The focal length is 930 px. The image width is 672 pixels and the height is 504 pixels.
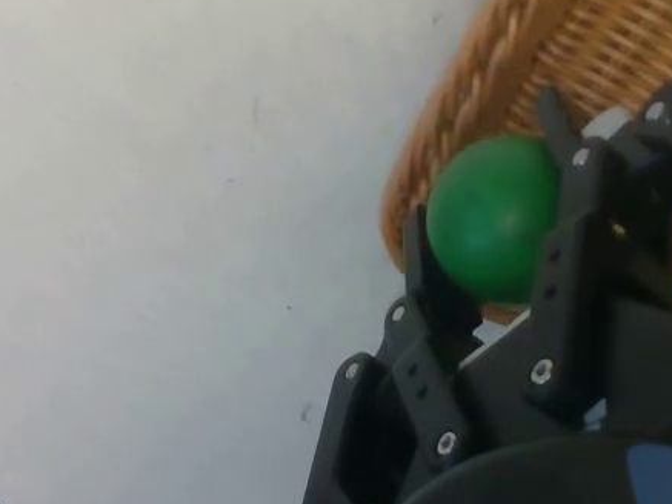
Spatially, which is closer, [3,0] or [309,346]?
[3,0]

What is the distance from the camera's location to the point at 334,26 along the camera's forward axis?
352mm

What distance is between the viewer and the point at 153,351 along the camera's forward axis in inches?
18.67

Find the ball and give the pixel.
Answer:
(494, 217)

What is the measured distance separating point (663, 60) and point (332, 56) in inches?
4.71

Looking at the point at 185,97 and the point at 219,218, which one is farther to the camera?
the point at 219,218

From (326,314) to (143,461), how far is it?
0.165m

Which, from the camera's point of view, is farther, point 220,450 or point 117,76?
point 220,450

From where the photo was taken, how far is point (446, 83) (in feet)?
0.941

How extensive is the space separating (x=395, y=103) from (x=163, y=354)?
0.189m

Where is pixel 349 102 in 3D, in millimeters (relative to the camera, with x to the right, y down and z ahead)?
(6, -58, 369)

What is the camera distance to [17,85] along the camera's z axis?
395 millimetres

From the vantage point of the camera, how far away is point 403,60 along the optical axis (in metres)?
0.355

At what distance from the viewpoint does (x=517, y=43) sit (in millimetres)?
278

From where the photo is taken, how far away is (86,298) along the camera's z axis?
0.461 metres

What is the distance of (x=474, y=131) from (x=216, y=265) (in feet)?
0.539

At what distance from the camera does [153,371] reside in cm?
48.4

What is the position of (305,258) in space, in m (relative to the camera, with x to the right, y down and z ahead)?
(-0.014, 0.003, 0.420)
